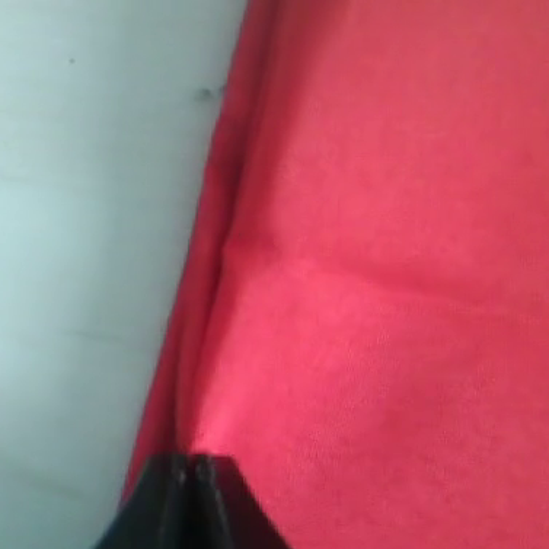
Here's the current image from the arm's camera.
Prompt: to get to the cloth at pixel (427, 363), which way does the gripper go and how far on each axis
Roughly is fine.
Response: right: 44 mm / up: 15 mm / forward: 25 mm

